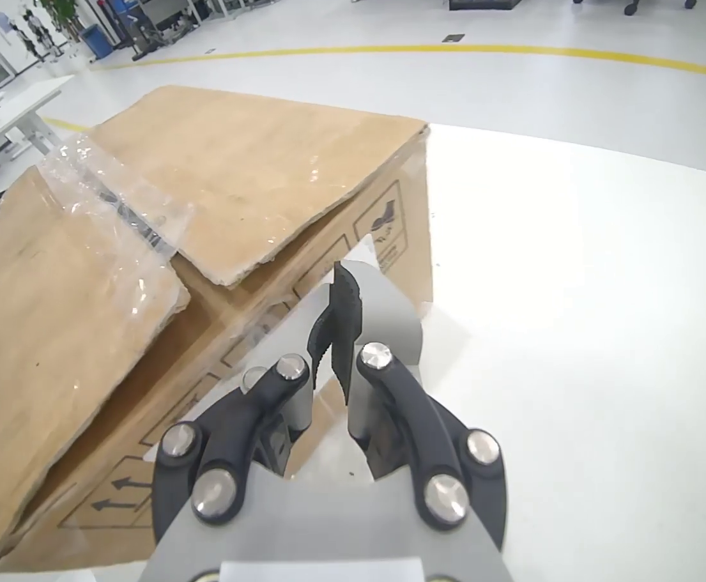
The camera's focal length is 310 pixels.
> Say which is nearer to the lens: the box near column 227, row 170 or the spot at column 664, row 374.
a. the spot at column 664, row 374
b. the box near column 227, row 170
b
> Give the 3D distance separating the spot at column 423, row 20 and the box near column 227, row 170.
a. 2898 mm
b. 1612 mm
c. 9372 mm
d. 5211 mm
a
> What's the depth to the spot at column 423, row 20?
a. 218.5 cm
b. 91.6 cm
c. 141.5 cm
a
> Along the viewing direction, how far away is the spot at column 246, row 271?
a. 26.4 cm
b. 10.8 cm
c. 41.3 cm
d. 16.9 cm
b
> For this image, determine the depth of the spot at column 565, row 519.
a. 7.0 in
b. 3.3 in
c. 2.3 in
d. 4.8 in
a
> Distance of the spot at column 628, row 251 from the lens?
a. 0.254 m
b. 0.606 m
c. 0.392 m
a
